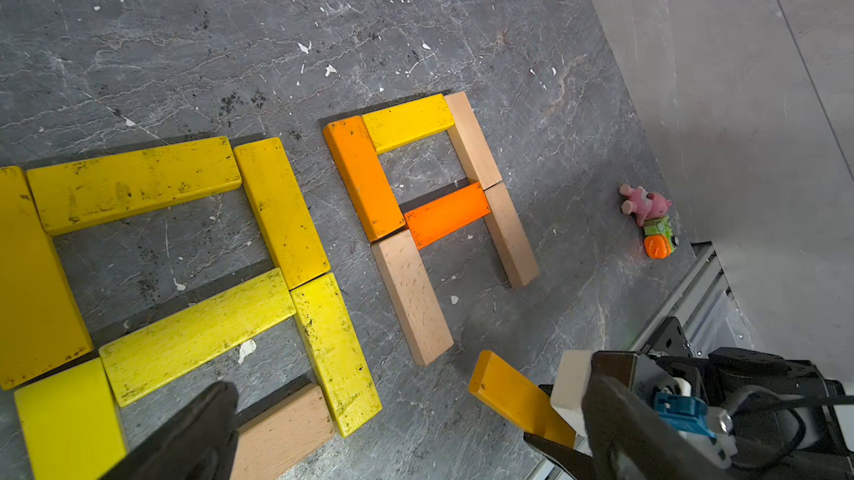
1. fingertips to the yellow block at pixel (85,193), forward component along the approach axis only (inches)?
around 4.0 inches
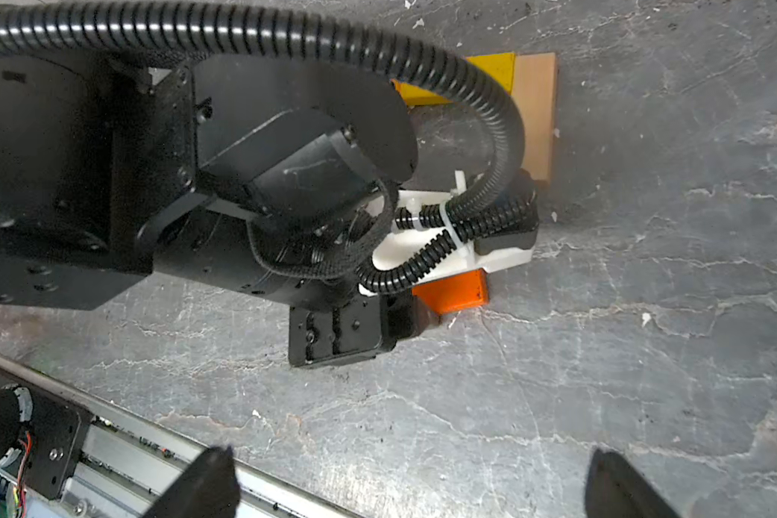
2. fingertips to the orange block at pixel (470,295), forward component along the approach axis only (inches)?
around 8.0 inches
